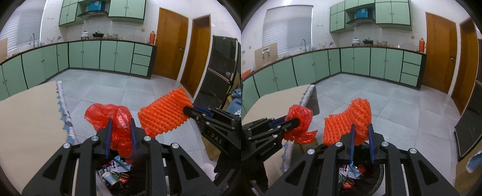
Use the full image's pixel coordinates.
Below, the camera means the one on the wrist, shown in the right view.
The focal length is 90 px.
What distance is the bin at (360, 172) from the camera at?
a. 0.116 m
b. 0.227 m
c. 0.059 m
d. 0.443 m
d
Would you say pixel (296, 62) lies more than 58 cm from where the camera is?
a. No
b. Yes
b
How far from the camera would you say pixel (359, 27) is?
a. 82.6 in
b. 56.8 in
a
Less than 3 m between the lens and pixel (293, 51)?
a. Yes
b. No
a
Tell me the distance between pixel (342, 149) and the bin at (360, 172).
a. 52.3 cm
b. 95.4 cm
a
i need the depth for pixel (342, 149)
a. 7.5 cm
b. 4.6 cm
a
